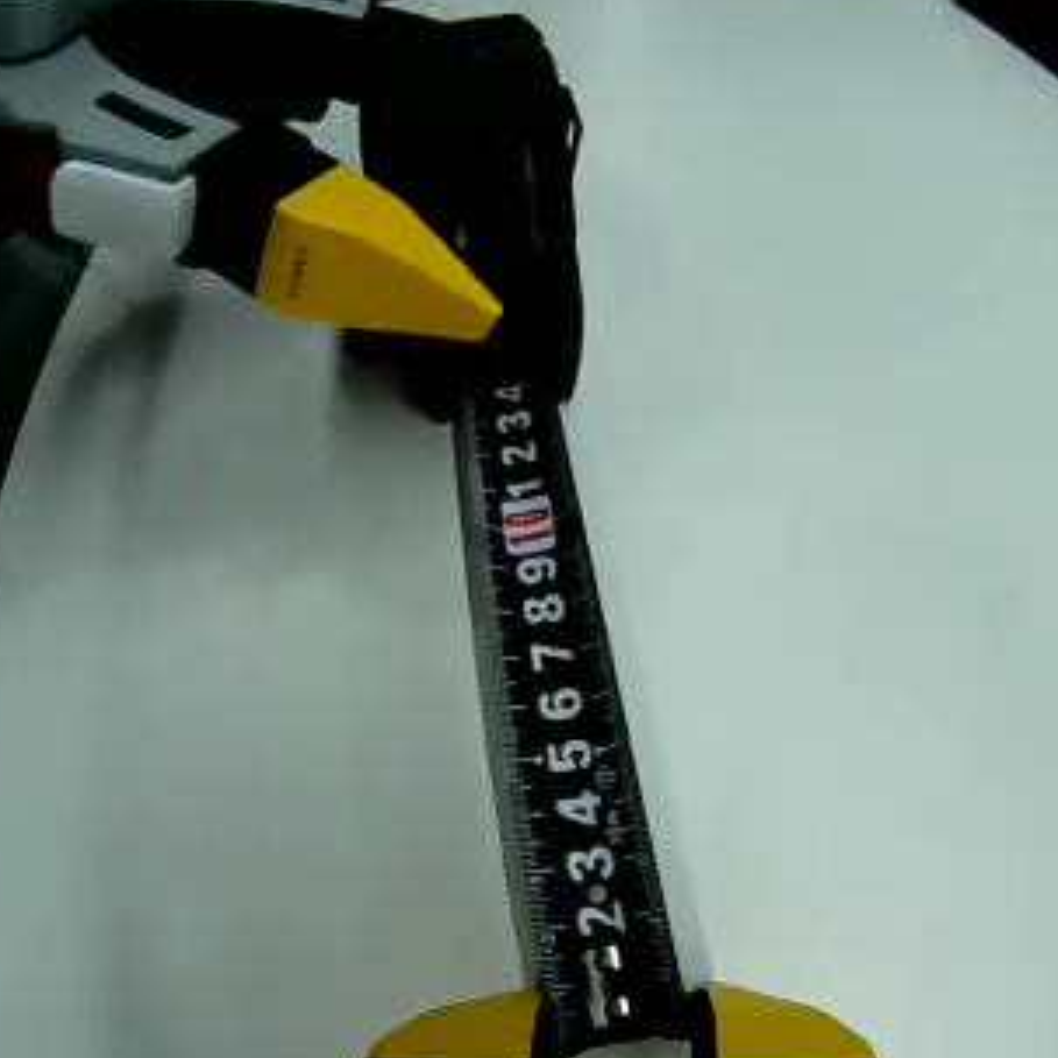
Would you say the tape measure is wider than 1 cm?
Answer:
yes
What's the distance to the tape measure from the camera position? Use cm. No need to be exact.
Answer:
12 cm
